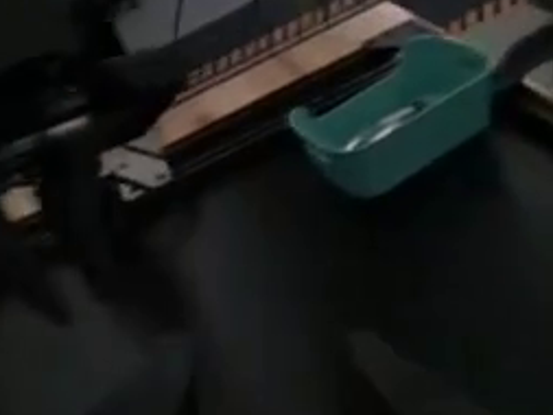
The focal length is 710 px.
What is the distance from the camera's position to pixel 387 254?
0.54 m

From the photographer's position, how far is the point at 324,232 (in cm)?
58.1

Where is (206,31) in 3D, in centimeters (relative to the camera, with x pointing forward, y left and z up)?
(311.5, 31.1, 76.0)

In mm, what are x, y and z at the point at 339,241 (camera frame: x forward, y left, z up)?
(566, -48, -27)

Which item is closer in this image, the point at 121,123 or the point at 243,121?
the point at 121,123

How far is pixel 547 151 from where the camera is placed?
22.62 inches

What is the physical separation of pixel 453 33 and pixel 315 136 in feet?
6.60

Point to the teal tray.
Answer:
(401, 110)

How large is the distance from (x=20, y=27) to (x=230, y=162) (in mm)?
452

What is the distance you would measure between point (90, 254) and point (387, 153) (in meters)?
0.32

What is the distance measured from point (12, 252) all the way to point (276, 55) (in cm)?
61.2

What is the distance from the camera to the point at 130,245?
649mm

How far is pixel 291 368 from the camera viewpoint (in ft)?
1.58

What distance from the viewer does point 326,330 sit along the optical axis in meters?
0.50

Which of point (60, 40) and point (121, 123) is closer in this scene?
point (60, 40)

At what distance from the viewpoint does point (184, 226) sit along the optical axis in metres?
0.65

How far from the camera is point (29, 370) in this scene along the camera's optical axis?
0.56 meters

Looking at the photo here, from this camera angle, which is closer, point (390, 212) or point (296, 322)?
point (296, 322)
